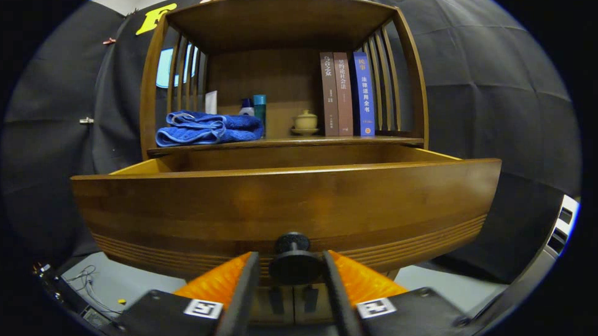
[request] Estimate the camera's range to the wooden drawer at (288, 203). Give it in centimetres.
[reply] 14.3 centimetres
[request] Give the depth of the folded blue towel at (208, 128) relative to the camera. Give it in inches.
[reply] 12.9 inches
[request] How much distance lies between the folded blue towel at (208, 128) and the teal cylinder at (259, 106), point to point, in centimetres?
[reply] 26.6 centimetres
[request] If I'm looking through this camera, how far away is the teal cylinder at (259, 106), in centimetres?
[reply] 55.7 centimetres
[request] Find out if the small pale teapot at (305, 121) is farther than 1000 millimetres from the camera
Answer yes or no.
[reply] no
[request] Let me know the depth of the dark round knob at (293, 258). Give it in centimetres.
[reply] 12.1 centimetres
